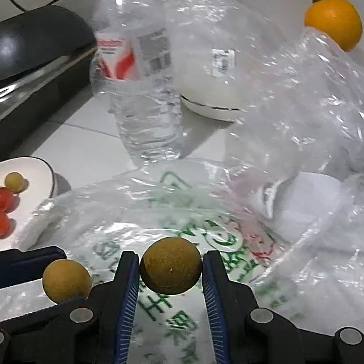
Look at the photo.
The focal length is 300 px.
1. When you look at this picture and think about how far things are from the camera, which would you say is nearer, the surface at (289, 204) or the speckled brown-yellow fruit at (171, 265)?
The speckled brown-yellow fruit at (171, 265).
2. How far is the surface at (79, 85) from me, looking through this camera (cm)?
About 53.3 centimetres.
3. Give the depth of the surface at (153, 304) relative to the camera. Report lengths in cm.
About 20.8 centimetres.
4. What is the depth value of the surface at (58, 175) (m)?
About 0.350 metres.
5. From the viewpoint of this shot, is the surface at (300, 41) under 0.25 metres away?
Yes.
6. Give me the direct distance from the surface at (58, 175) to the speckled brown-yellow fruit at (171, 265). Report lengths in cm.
About 28.1 centimetres.
